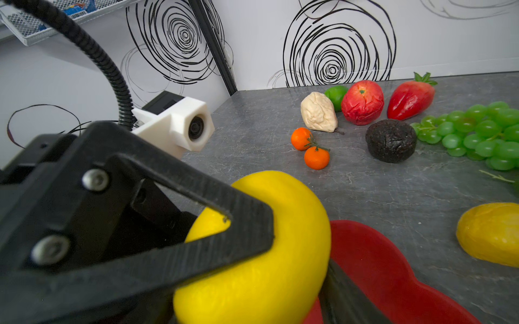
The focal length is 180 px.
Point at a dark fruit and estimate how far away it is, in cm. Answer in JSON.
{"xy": [390, 135], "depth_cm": 25.9}
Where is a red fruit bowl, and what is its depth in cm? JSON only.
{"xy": [370, 259], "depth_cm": 17.6}
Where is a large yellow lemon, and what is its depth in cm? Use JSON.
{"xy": [267, 289], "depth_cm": 5.8}
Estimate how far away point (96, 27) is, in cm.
48.2
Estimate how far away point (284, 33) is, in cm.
57.4
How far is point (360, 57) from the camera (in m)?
0.489
